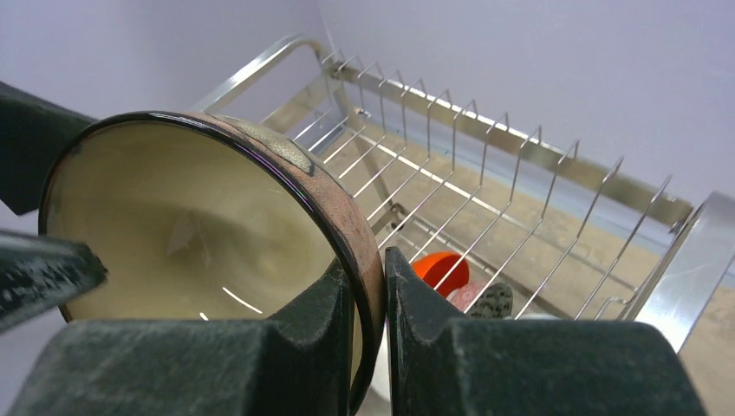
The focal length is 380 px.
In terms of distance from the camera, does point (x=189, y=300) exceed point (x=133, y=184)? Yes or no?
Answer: Yes
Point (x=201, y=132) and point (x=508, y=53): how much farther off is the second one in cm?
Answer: Just about 45.1cm.
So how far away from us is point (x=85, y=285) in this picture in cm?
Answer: About 10.3cm.
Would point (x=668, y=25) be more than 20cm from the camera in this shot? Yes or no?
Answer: Yes
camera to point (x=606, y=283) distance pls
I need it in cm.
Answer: 58.0cm from the camera.
